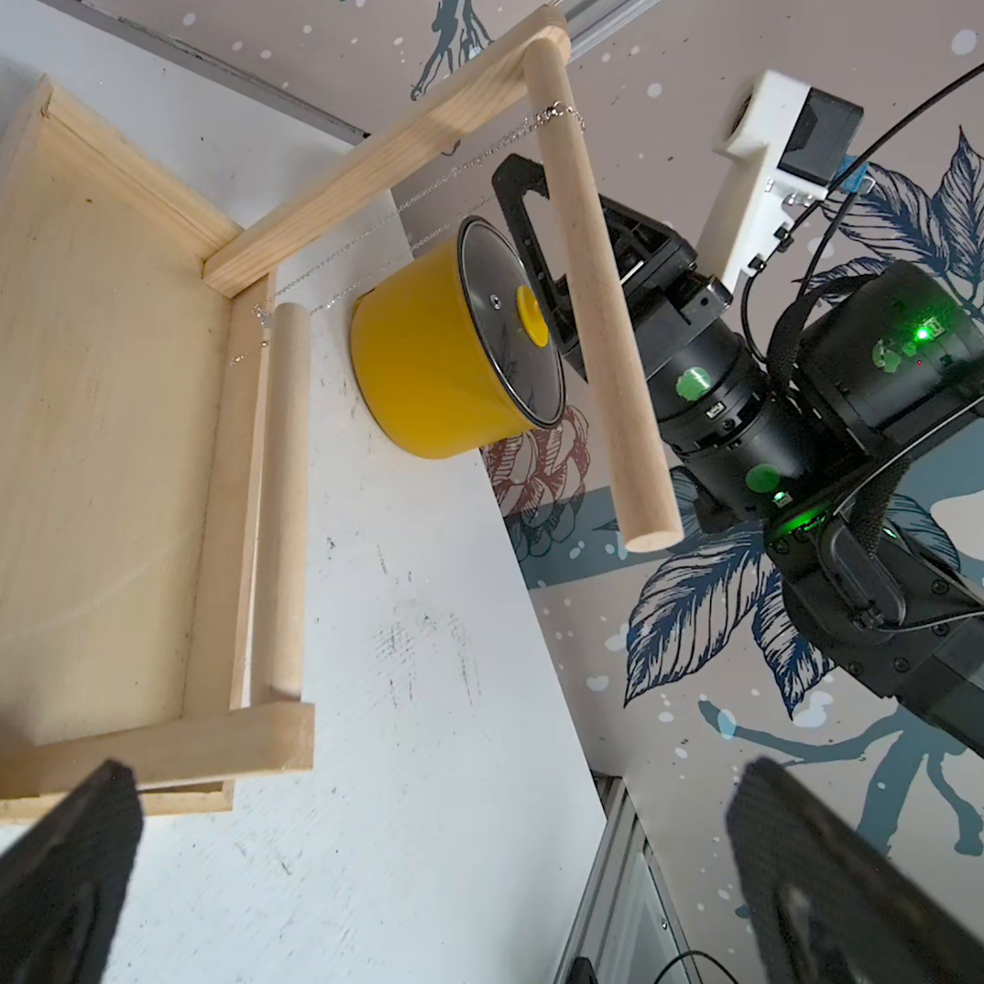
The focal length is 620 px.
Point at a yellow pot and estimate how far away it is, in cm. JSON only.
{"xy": [453, 344], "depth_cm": 44.6}
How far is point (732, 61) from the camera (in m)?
0.558
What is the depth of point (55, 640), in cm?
26.3
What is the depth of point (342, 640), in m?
0.406
